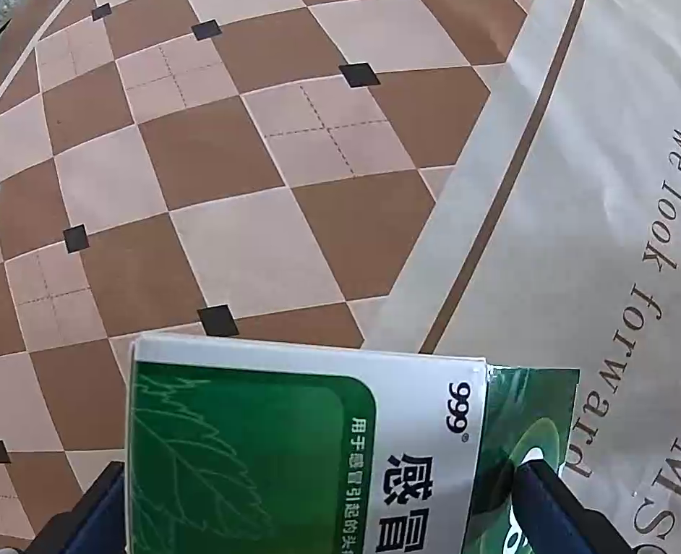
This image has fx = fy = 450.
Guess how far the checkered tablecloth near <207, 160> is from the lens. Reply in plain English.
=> 18.7 centimeters.
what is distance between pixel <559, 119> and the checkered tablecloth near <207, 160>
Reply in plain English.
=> Straight line: 16.4 centimeters.
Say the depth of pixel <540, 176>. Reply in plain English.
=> 18.0 centimeters, roughly.
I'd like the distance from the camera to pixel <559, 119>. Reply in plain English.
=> Estimated at 18.4 centimeters.
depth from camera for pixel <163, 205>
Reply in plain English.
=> Pixel <163, 205> sits about 18.5 centimeters away.
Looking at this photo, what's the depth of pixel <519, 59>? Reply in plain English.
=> Looks like 19.0 centimeters.
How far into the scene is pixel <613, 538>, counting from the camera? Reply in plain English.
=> Maybe 6.5 centimeters.
